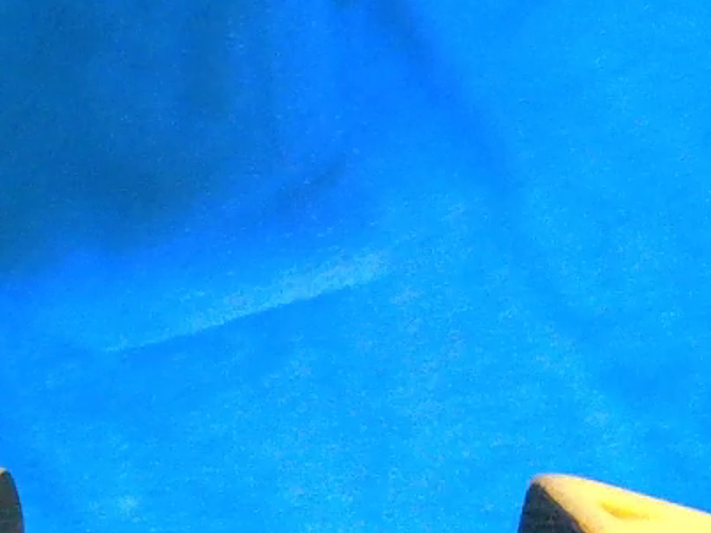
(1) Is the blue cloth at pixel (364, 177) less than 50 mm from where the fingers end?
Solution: no
